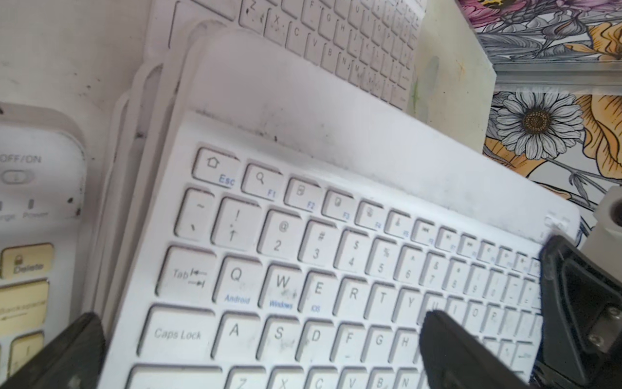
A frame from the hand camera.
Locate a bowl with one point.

I'd need a view that shows the bowl, and this one doesn't.

Find a white-keyed keypad. Give the pixel, then the depth in m.

<339, 294>, 0.139 m

